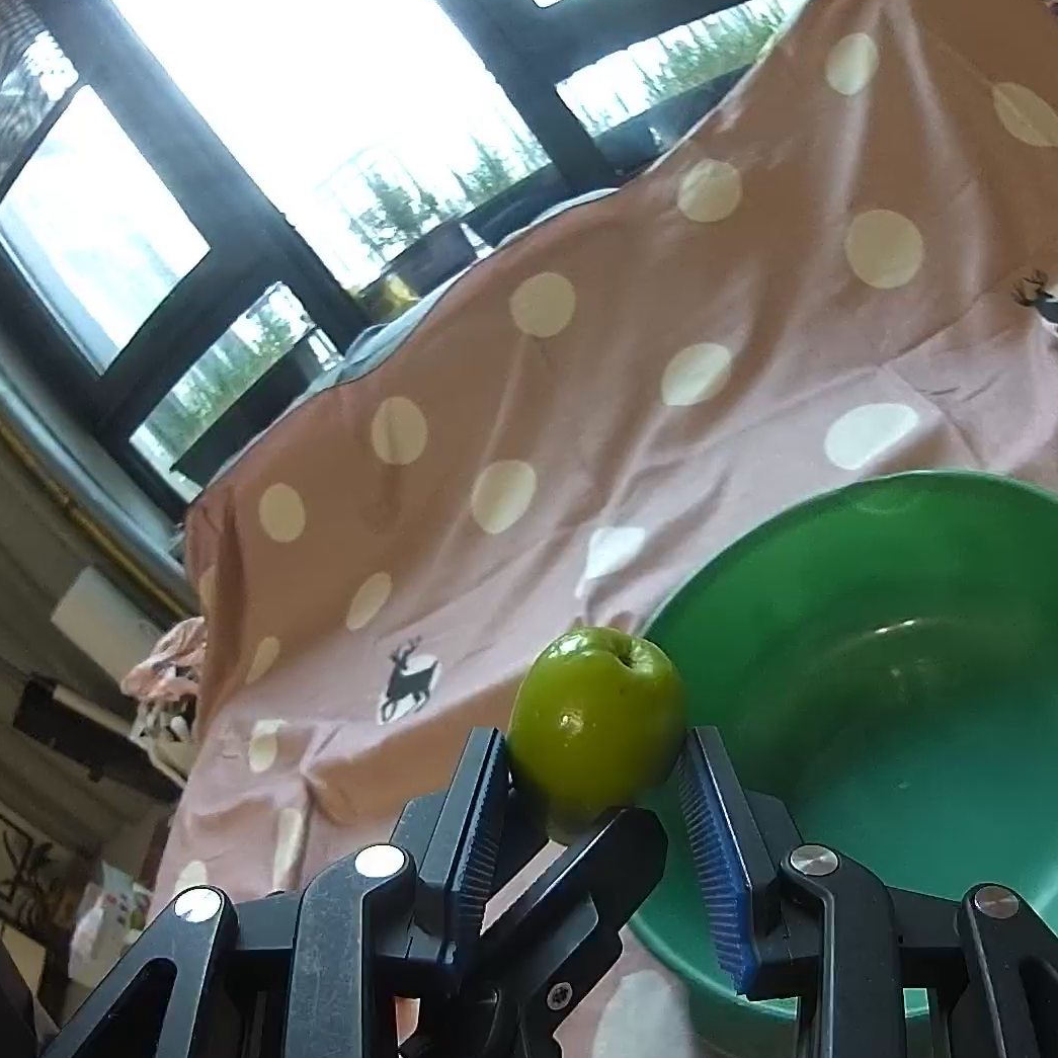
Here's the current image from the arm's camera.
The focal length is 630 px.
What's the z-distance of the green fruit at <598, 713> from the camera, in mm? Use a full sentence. The distance between the lens and the green fruit at <598, 713> is 106 millimetres.
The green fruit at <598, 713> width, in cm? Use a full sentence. The green fruit at <598, 713> measures 3.5 centimetres across.
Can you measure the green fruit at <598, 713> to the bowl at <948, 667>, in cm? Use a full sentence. The Euclidean distance from the green fruit at <598, 713> to the bowl at <948, 667> measures 19.2 centimetres.
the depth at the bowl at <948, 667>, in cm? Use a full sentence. The bowl at <948, 667> is at a depth of 22.9 centimetres.
